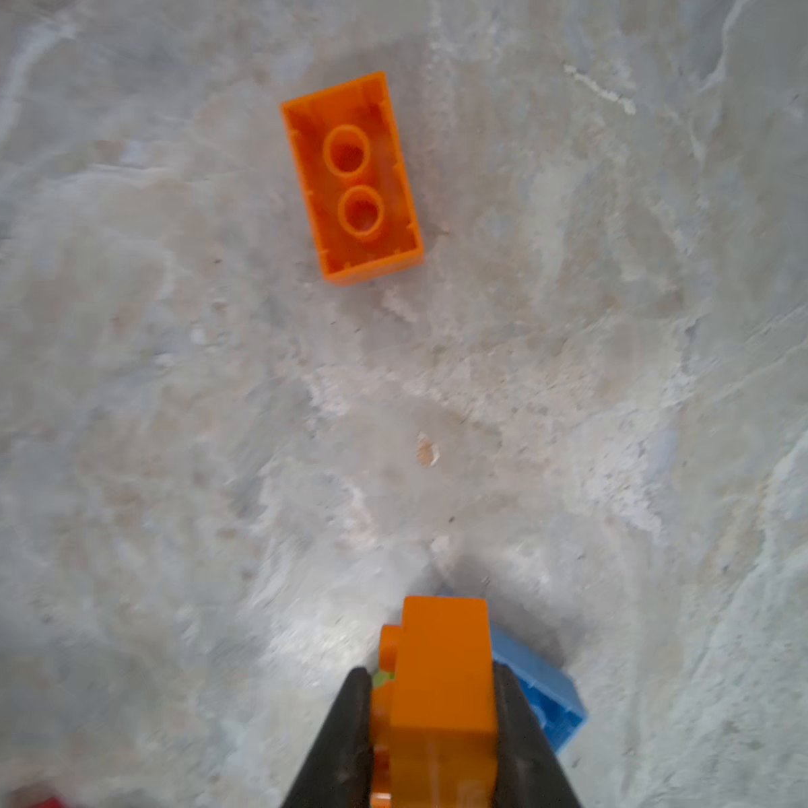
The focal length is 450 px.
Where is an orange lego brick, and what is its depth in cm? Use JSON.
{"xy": [341, 124], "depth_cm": 14.5}
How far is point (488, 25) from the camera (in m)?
0.15
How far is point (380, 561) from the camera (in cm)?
18.4
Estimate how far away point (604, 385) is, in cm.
17.0
